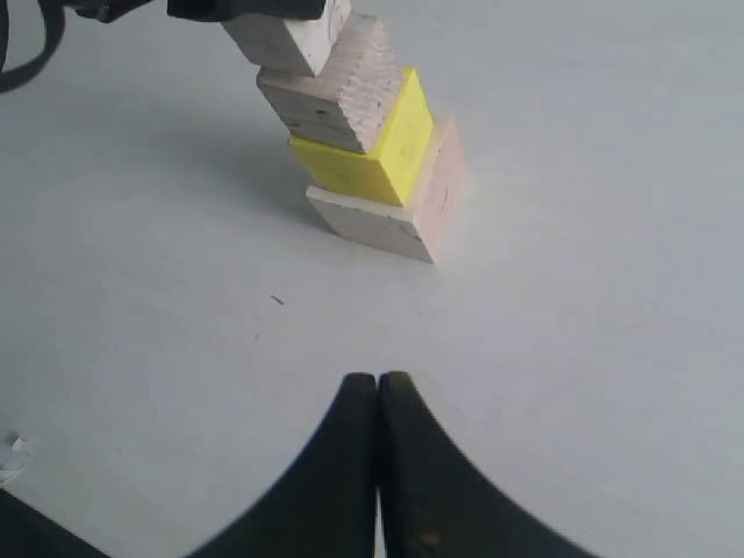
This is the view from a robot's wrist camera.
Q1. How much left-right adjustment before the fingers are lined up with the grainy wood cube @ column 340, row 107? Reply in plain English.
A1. In the left-right direction, the grainy wood cube @ column 340, row 107 is displaced from the claw by 1.4 cm left.

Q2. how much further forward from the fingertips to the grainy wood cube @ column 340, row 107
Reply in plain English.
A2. Measured along the approach axis, the fingertips are short of the grainy wood cube @ column 340, row 107 by 17.5 cm.

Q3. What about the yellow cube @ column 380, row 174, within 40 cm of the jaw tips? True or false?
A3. True

